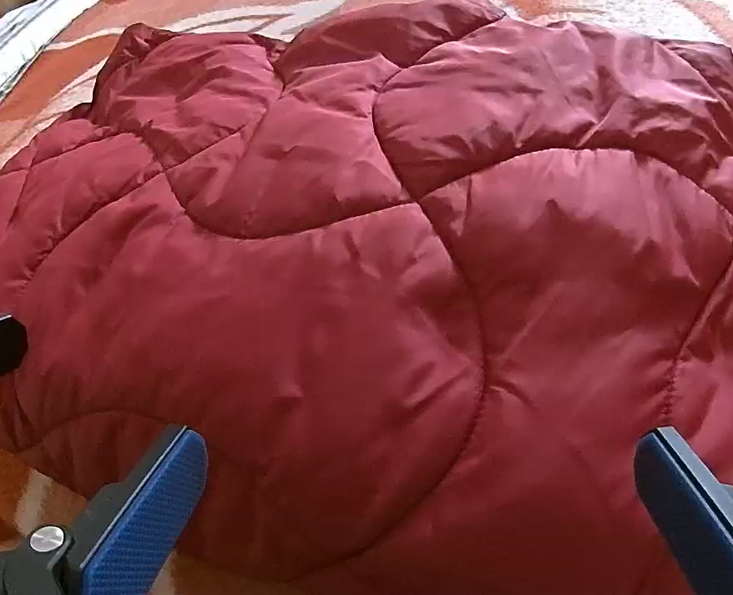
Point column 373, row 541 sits 134 millimetres from the camera.
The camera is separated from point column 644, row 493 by 95 millimetres.
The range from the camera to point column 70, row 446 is 166 millimetres.
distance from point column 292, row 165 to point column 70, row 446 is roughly 137 millimetres
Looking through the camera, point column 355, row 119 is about 201 millimetres away.
